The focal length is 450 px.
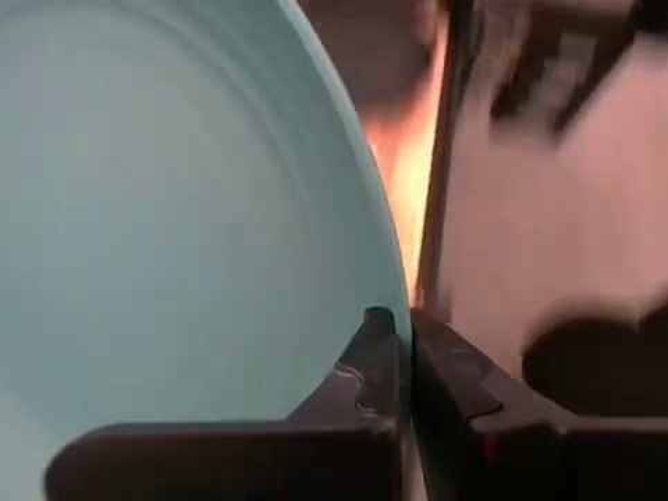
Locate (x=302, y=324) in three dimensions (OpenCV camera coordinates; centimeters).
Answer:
(-0.9, 2.2, 13.1)

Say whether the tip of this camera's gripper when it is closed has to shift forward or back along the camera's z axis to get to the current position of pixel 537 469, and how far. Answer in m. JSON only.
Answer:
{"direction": "back", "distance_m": 0.068}

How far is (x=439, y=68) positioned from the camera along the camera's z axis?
532 millimetres

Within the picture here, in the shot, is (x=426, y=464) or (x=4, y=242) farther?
(x=4, y=242)

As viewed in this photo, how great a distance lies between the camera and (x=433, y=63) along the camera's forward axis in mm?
538

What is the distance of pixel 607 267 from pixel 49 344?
59.82 inches

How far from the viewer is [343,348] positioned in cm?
12.4

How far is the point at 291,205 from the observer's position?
0.128 metres

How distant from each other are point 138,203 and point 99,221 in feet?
0.050

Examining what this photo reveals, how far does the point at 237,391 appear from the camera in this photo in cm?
13.9

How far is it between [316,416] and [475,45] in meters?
0.609

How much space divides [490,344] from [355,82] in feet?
3.077

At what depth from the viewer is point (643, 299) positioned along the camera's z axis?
51.46 inches

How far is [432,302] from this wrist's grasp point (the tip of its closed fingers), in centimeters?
31.8

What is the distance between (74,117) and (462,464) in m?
0.143

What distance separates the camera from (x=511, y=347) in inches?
48.41

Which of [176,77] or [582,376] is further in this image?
[582,376]

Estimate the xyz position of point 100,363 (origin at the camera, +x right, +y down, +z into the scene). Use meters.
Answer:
(-0.077, 0.037, 0.152)

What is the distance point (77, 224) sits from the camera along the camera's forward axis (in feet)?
0.482

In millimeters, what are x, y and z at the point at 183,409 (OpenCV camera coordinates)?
(-48, 51, 145)

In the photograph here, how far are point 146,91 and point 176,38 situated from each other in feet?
0.058

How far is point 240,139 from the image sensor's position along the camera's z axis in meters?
0.129

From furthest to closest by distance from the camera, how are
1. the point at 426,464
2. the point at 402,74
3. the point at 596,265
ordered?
the point at 596,265 > the point at 402,74 > the point at 426,464

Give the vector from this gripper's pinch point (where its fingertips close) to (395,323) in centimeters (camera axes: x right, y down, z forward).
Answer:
(-0.3, -0.5, -1.3)

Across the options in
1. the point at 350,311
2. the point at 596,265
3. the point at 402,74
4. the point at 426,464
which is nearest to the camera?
the point at 426,464

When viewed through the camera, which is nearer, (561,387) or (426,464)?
(426,464)

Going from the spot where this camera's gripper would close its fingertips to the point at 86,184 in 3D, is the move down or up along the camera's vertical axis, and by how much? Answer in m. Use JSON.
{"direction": "up", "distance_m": 0.041}
